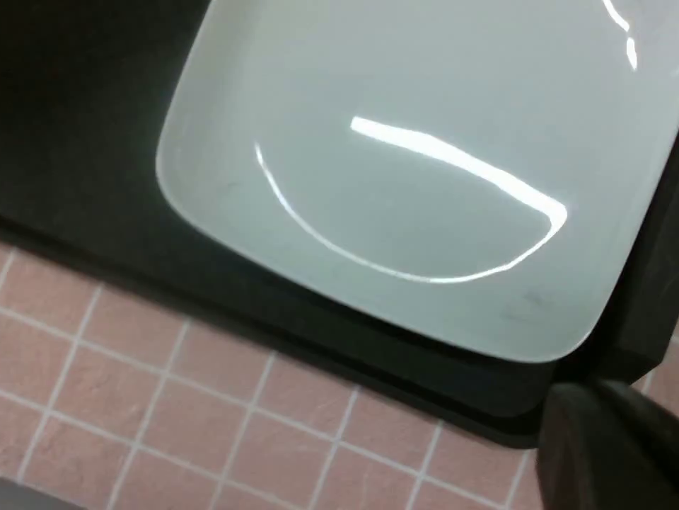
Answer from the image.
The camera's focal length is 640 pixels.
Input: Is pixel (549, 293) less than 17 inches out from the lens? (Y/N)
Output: Y
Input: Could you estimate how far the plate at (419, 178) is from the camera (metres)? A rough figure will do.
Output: 0.34 metres, roughly.
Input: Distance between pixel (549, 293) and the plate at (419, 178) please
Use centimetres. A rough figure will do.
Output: I get 9 centimetres.
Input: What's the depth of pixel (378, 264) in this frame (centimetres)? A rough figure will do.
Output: About 34 centimetres.
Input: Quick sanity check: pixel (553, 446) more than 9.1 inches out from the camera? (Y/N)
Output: N
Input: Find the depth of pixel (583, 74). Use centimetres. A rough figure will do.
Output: Looks like 35 centimetres.
